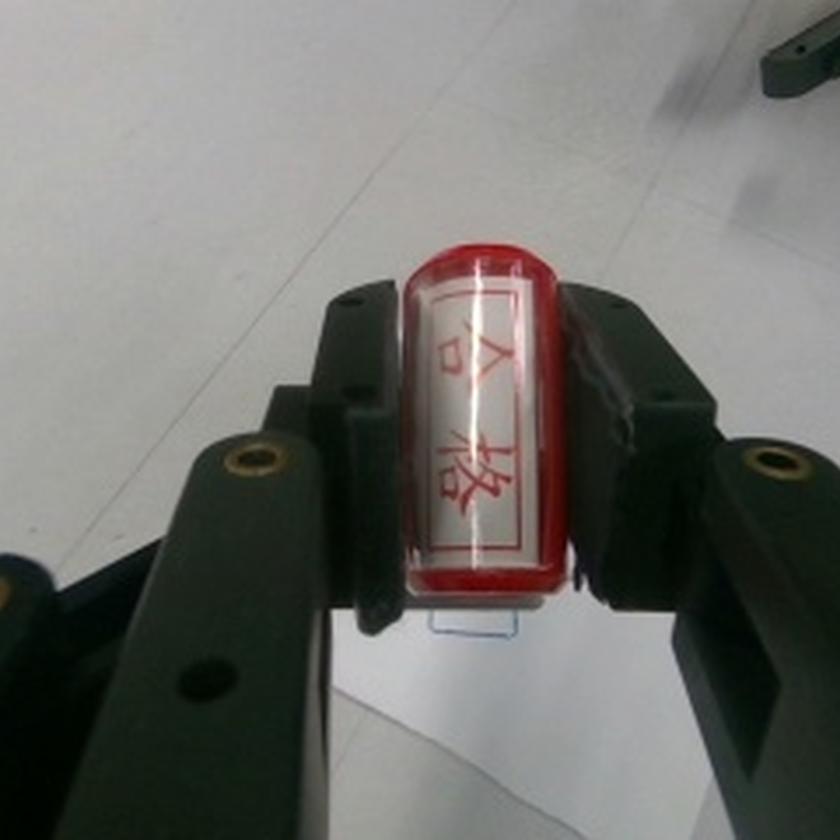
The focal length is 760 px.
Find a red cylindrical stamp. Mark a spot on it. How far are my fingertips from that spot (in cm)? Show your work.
Where the fingertips would meet: pixel (457, 387), depth ≈ 10.8 cm
Red cylindrical stamp: pixel (481, 344), depth ≈ 10.3 cm
Ahead = object depth - fingertip depth = 10.3 - 10.8 = -0.5 cm
Right of the fingertips ≈ 0.3 cm
Down from the fingertips ≈ -0.6 cm
Total distance = sqrt(ahead^2 + right^2 + down^2) = sqrt((-0.5)^2 + 0.3^2 + (-0.6)^2) = 0.8 cm
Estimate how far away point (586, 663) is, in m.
0.20
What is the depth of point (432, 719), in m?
0.19
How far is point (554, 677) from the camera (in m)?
0.20
